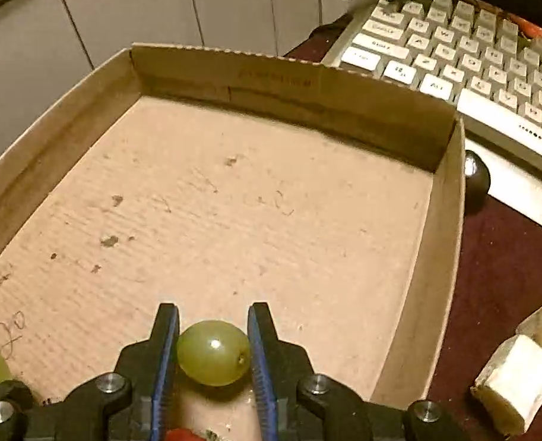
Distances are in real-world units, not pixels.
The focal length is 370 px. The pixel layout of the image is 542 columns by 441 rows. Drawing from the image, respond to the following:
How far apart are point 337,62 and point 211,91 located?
0.08 metres

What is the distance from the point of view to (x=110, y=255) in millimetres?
154

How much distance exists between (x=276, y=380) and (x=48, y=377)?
0.334 feet

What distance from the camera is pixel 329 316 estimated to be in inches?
5.43

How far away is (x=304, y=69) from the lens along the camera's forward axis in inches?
6.94

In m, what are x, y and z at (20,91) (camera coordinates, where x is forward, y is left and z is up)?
(0.651, 0.556, 0.301)

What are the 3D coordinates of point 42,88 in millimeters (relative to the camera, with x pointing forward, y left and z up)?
(696, 524, 318)

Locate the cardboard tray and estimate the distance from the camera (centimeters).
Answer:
(448, 164), 15.7 centimeters

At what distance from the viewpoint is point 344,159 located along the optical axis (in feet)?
0.61

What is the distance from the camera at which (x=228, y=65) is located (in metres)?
0.19

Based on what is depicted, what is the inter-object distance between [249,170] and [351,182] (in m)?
0.05

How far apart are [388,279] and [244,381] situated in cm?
7.1

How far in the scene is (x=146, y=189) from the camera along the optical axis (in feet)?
0.58

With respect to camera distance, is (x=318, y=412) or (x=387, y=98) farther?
(x=387, y=98)

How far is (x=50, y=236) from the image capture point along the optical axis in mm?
162

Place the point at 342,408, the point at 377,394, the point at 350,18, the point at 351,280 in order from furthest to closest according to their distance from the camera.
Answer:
the point at 350,18 > the point at 351,280 > the point at 377,394 > the point at 342,408

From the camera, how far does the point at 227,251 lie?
155 mm

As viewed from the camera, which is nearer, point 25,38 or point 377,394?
point 377,394
